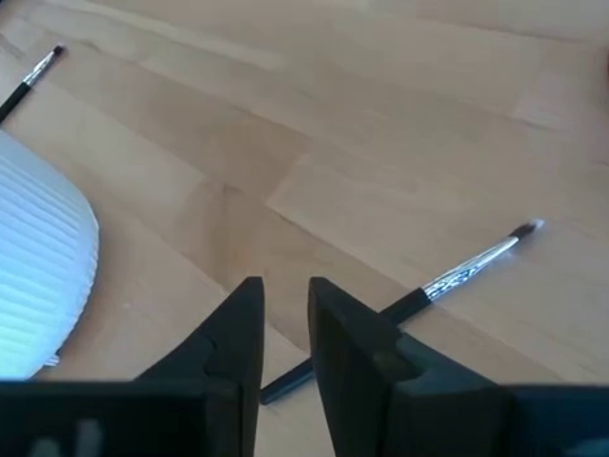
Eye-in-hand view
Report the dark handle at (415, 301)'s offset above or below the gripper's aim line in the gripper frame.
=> The up/down offset of the dark handle at (415, 301) from the tool axis, in gripper coordinates, is 0.035m down.
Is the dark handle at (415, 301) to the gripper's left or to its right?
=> In this image, the dark handle at (415, 301) sits on the gripper's right.
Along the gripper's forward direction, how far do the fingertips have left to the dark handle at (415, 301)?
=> Along where the gripper points, the separation between its tips and the dark handle at (415, 301) is 0.062m.
